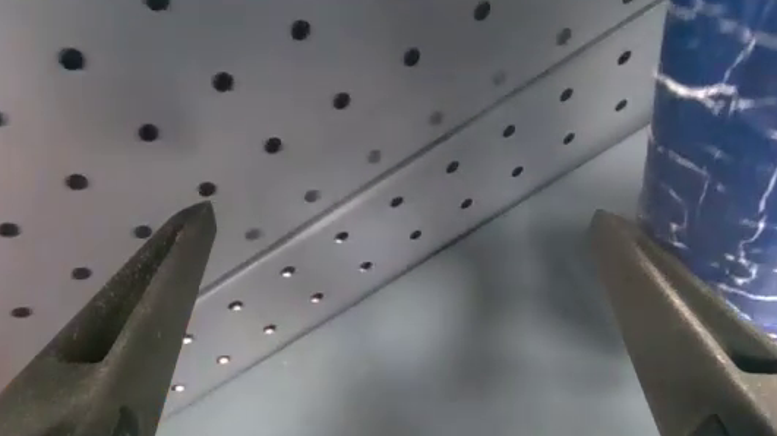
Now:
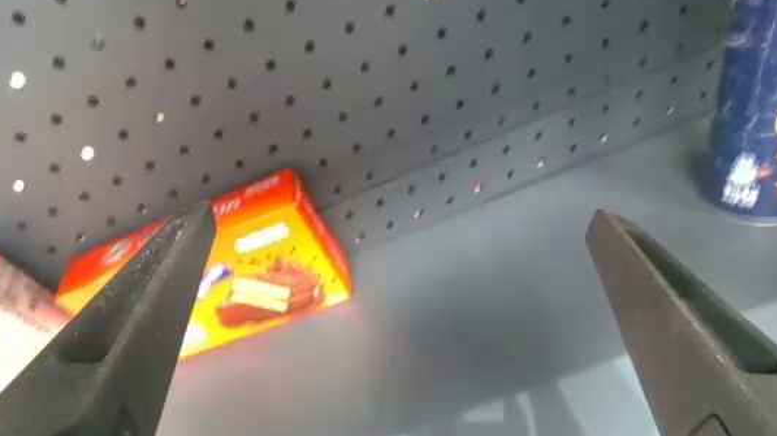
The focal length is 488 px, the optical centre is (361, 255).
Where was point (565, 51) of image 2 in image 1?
[323, 80]
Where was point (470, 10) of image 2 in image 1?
[29, 39]
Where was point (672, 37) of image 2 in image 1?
[539, 11]
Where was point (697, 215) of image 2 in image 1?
hidden
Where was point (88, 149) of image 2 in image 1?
out of view
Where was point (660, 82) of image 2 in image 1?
[537, 95]
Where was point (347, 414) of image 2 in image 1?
out of view
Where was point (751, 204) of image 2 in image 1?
hidden
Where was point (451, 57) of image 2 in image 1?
[54, 146]
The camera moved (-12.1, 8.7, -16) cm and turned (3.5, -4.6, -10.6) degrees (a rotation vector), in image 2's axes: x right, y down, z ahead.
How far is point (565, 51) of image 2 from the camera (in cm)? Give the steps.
In image 1: (323, 80)
Lens distortion: small
Corrected for the turn = (323, 80) rotated by (-3.5, 4.6, 10.6) degrees = (392, 113)
Parallax in x = 392 - 565 = -173 px
Pixels from centre = 392 - 361 = 31 px
Depth = (focal length · move right - pixels from centre · move ahead) / parallax = (488 · (-12.1) - 31 · (-16)) / (-173) = (-5904.8 - (-496)) / (-173) = -5408.8 / (-173) = 31.3 cm
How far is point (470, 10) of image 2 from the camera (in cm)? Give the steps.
In image 1: (29, 39)
Lens distortion: small
Corrected for the turn = (29, 39) rotated by (-3.5, 4.6, 10.6) degrees = (130, 33)
Parallax in x = 130 - 470 = -340 px
Pixels from centre = 130 - 361 = -231 px
Depth = (focal length · move right - pixels from centre · move ahead) / parallax = (488 · (-12.1) - (-231) · (-16)) / (-340) = (-5904.8 - 3696) / (-340) = -9600.8 / (-340) = 28.2 cm
